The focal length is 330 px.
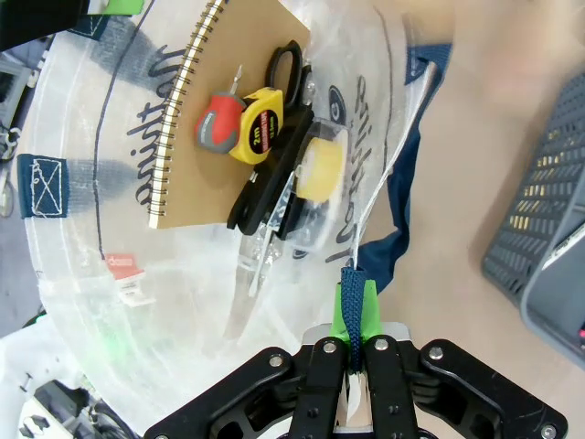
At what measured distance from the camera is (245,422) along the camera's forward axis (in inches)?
3.75

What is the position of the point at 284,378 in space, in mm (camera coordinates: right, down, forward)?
(-1, 48, 100)

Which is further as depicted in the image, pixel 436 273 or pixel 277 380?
pixel 436 273

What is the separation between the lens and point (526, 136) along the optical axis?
0.979 ft

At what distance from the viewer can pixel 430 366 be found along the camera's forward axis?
0.091 metres

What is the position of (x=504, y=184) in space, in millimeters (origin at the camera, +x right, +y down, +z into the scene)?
(234, -49, 307)

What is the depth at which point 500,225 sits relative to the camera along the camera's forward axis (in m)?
0.309

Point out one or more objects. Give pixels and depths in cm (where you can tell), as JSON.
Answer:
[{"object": "navy strap", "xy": [354, 303], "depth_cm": 12.4}, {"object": "brown spiral notebook", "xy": [201, 91]}, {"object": "yellow tape measure", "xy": [257, 131]}]

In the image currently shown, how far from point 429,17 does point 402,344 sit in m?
0.376

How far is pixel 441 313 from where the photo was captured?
326mm

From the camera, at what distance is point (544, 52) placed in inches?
11.15

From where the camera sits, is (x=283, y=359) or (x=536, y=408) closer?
(x=536, y=408)

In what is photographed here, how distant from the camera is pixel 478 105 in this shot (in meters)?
0.310

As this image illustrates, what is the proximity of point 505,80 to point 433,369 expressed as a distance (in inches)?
14.32

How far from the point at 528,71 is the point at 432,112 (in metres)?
0.149

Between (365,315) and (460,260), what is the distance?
0.816 feet

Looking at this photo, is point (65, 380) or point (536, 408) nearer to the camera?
point (536, 408)

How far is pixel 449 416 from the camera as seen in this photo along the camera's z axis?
3.57 inches
